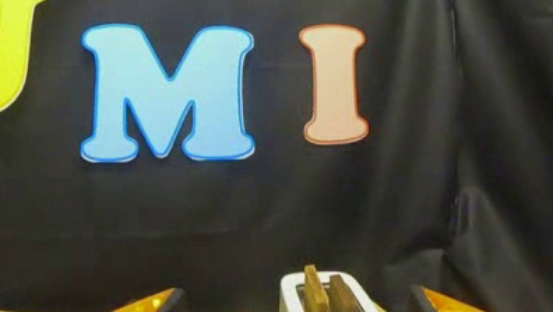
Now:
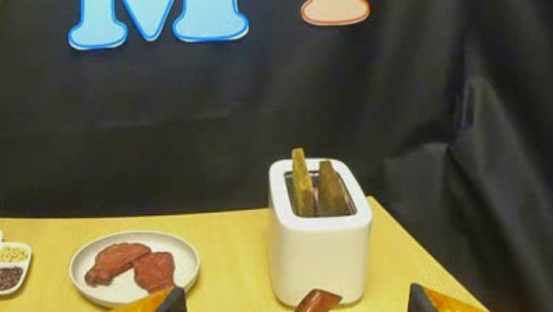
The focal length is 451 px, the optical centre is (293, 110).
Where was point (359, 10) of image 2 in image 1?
[358, 129]
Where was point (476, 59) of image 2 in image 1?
[470, 169]
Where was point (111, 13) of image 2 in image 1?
[122, 128]
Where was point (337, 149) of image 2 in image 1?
[341, 260]
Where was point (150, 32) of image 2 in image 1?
[160, 150]
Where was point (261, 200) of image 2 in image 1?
[272, 308]
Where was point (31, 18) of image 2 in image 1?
[45, 125]
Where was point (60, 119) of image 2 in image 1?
[72, 225]
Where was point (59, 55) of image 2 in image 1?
[71, 164]
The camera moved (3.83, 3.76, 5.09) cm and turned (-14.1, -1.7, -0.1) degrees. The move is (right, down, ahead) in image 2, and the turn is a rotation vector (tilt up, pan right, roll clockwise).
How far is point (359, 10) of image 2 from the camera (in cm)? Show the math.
Same point in image 1: (358, 129)
Lens distortion: too large to triangulate
Depth by eye ≈ 102.1 cm
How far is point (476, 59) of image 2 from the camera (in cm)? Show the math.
Same point in image 1: (470, 169)
Lens distortion: too large to triangulate
Depth by eye ≈ 109.8 cm
